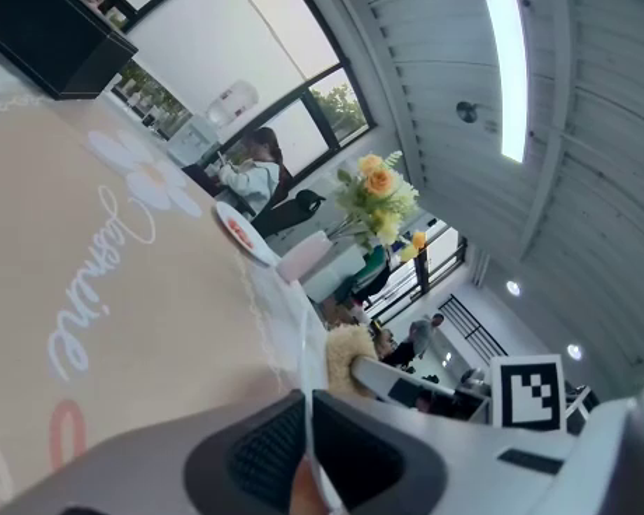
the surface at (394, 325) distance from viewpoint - 4.41 meters
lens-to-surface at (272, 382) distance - 0.16 meters
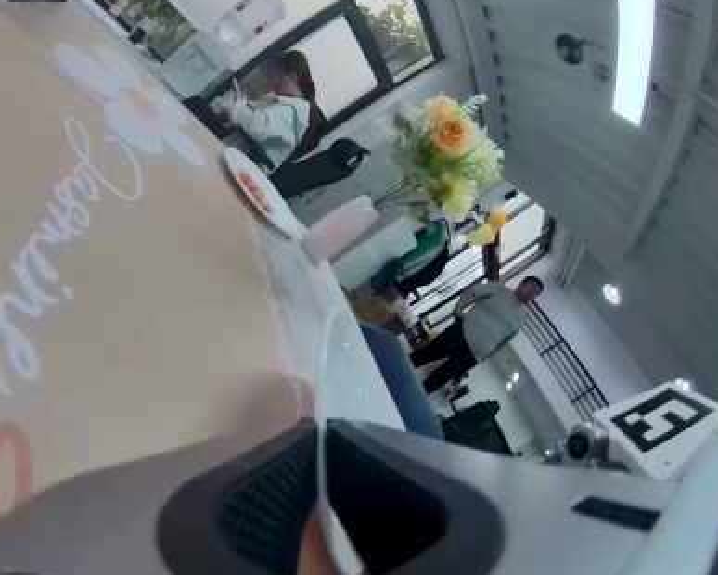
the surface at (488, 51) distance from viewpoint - 2.16 meters
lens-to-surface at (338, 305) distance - 0.43 meters
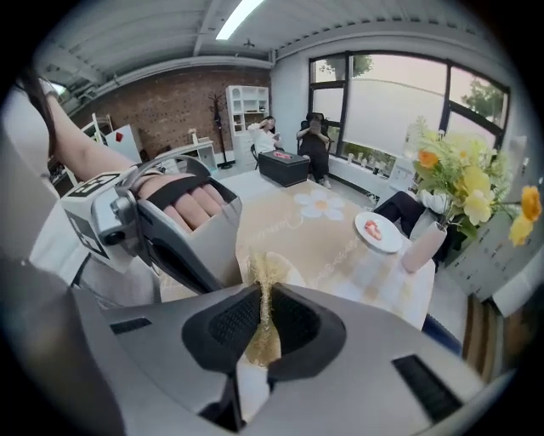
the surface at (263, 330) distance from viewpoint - 0.10 meters
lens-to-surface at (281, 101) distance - 2.46 meters
